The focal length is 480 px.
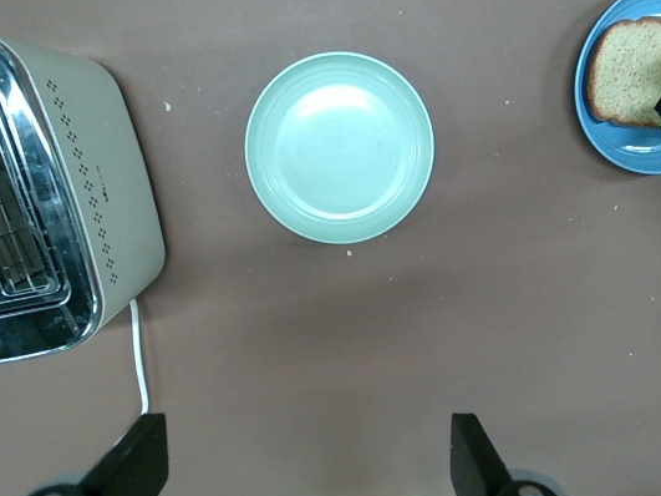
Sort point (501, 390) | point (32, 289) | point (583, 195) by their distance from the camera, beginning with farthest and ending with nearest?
1. point (501, 390)
2. point (583, 195)
3. point (32, 289)

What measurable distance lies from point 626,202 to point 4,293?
0.623 m

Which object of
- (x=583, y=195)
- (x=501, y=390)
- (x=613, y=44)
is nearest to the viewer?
(x=613, y=44)

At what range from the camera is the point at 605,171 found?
53.5cm

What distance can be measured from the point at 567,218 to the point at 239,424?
47.0cm

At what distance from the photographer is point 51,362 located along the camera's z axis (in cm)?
58.8

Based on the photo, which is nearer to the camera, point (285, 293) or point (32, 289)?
point (32, 289)

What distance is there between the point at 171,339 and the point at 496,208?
41.2 cm

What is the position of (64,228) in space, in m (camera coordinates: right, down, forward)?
(-0.199, -0.015, 0.363)

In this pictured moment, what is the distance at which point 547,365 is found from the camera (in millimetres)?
596

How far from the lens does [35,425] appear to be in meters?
0.610

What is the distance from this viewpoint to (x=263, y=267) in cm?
56.1

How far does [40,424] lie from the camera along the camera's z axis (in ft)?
2.001

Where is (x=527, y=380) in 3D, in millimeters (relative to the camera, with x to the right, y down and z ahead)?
(248, 167, 601)

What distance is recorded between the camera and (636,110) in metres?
0.496

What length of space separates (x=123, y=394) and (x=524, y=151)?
557mm

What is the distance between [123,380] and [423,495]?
417 millimetres

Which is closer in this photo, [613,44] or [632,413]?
[613,44]

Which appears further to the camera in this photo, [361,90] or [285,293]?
[285,293]

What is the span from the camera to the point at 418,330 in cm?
58.3

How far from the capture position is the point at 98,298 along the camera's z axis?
0.386m

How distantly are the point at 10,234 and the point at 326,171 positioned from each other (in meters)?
0.297

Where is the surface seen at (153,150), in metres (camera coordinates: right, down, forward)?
(-0.192, -0.106, 0.526)
